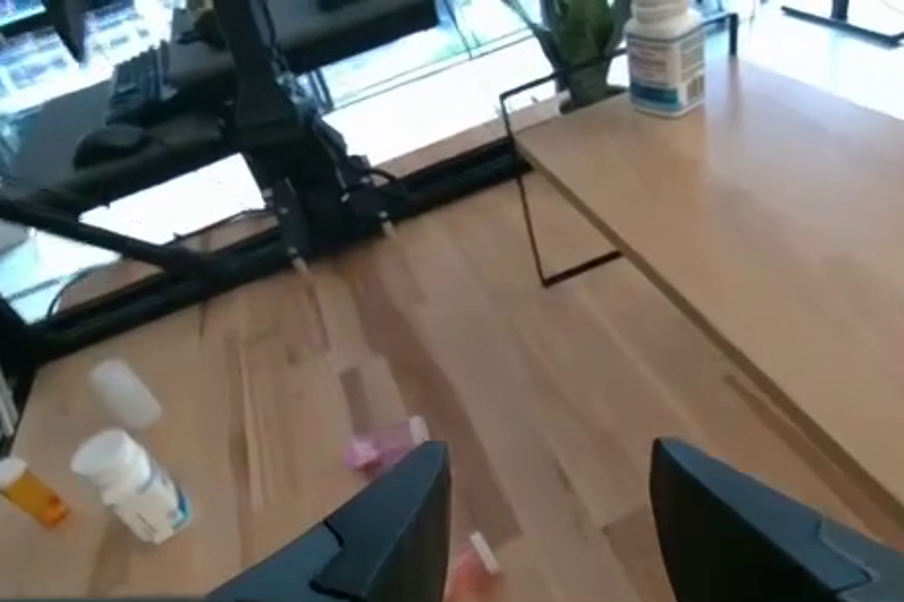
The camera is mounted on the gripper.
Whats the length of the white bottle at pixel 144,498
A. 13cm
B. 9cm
B
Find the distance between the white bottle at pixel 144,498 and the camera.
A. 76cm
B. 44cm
B
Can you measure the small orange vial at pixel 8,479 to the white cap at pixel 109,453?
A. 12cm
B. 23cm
A
